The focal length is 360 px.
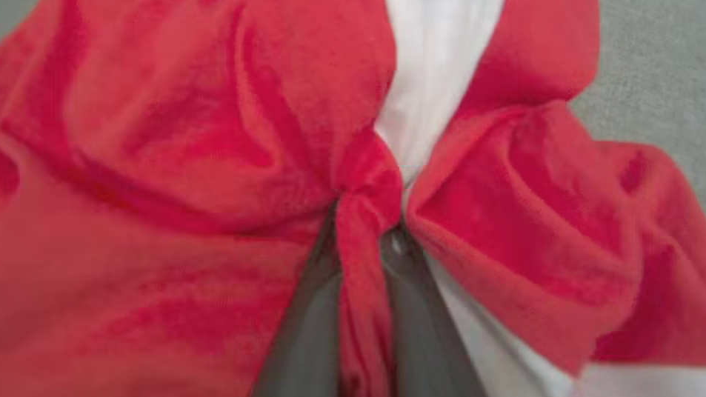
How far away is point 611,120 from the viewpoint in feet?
0.34

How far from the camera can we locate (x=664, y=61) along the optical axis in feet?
0.37

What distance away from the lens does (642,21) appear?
0.393 ft

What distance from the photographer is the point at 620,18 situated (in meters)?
0.12

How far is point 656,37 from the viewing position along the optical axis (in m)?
0.12

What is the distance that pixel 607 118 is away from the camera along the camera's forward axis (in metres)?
0.10

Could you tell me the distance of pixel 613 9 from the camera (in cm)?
12.2

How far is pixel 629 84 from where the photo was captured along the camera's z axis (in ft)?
0.36
